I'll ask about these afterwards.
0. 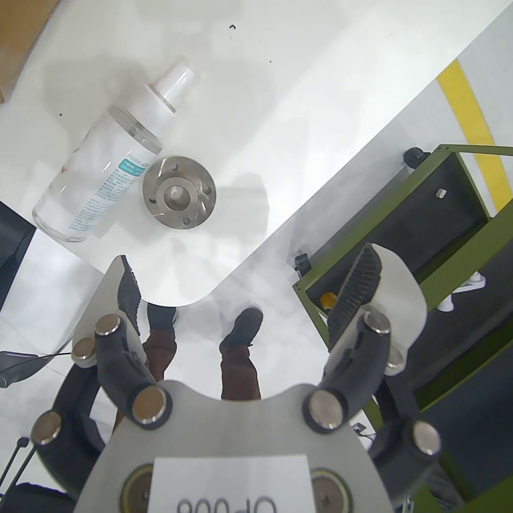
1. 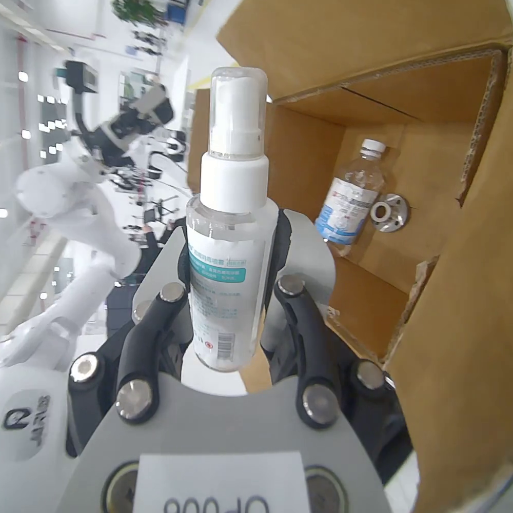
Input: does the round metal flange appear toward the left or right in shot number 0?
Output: left
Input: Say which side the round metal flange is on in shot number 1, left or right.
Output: right
